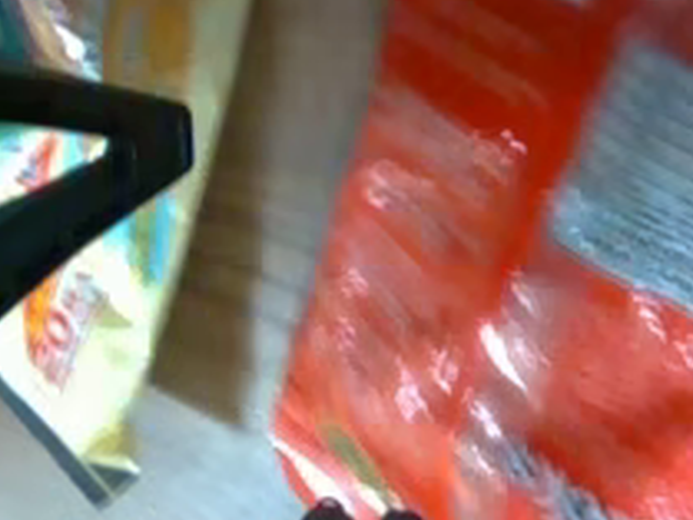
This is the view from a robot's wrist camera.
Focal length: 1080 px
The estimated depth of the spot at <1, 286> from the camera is 20 cm.
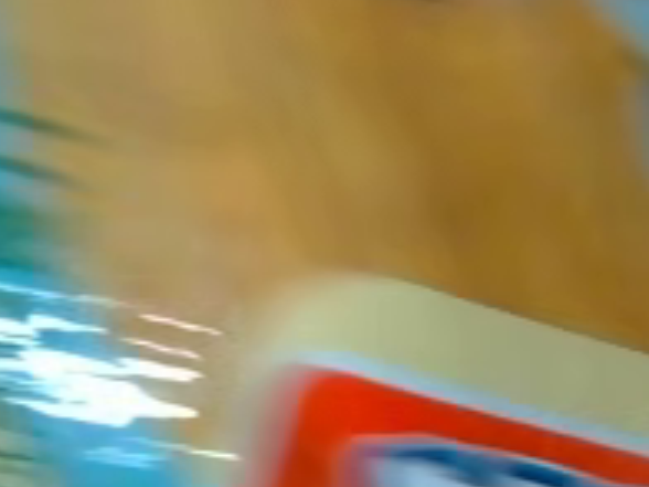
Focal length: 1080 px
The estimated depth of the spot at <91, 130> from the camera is 10 cm.
